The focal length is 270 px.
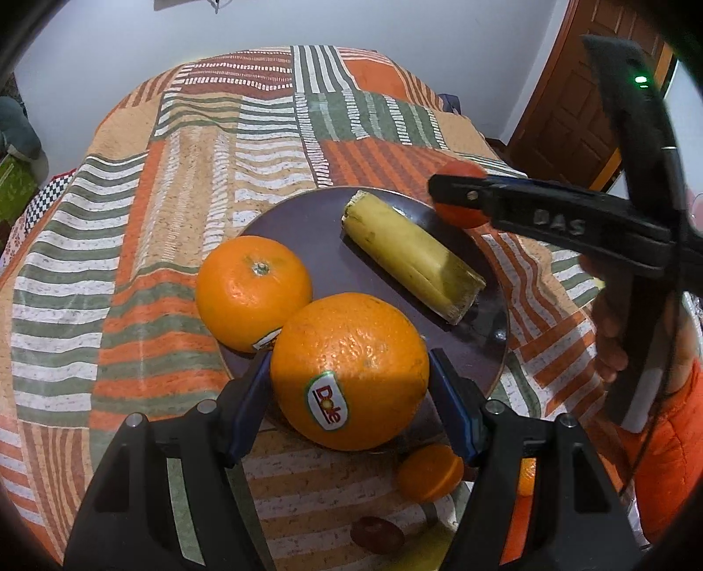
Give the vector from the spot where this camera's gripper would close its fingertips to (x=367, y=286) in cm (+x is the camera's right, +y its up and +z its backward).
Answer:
(1.0, 3.3, -4.9)

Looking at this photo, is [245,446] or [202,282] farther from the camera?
[202,282]

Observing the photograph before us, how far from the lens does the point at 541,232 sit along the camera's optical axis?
0.267 feet

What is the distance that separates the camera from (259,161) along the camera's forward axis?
24.0cm

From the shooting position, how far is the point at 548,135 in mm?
1317

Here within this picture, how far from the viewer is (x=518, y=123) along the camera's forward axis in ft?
4.933

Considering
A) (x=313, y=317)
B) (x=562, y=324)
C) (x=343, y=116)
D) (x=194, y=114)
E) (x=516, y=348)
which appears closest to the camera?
(x=313, y=317)

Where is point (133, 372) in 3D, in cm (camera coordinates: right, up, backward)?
(-13.6, -5.5, -12.0)

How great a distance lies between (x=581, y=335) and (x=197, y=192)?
371mm

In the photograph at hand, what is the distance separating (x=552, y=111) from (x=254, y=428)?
2.195 meters

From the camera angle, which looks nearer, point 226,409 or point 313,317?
point 226,409

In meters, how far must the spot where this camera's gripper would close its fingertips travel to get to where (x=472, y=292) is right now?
0.078

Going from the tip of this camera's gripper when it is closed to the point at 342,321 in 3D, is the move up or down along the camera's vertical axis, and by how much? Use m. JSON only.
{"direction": "up", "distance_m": 0.021}

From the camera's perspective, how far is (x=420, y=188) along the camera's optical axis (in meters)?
0.244

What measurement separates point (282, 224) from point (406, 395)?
0.149m

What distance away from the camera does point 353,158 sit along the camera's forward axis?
0.272 meters

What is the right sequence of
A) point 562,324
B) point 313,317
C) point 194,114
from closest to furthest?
point 313,317 < point 562,324 < point 194,114

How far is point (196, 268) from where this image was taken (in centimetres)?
16.3

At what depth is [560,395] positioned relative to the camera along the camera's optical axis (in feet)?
0.469

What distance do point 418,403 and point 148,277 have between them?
18.1 cm

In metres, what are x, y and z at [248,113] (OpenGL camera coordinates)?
(-0.134, 0.220, -0.281)

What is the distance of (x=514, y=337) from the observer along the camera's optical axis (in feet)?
0.564

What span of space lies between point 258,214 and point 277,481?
18.0cm

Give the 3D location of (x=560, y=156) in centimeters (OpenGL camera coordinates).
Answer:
(143.7, 88.0, -129.8)

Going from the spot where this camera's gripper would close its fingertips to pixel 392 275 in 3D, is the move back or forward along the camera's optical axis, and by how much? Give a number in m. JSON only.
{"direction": "forward", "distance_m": 0.044}

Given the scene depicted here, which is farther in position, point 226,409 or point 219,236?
point 219,236

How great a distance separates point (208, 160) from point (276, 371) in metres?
0.218
